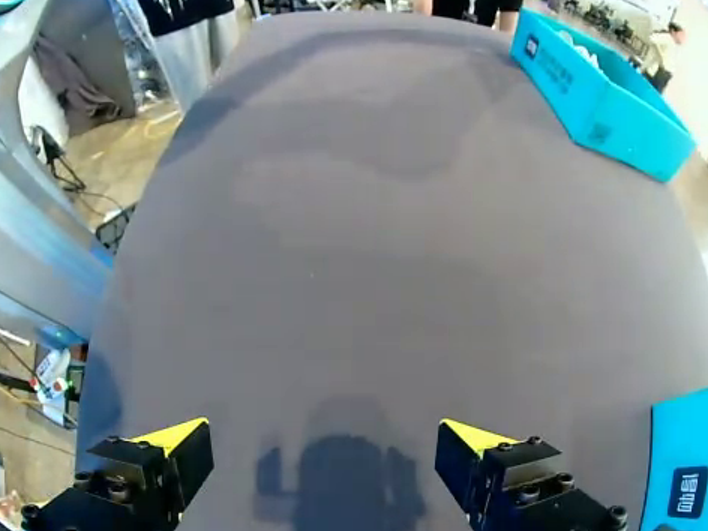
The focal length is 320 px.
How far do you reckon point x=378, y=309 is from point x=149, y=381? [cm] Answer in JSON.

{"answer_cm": 22.6}

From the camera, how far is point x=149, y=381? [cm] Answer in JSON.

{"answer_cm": 23.5}

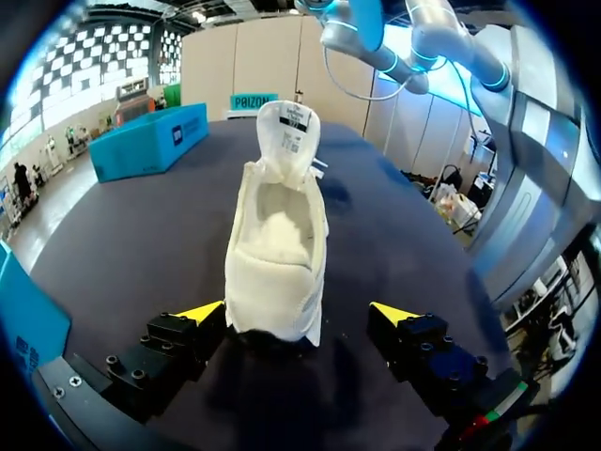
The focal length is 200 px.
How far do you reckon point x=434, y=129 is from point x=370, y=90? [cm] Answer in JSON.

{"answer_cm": 96.5}

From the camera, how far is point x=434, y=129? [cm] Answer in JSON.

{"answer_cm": 181.0}

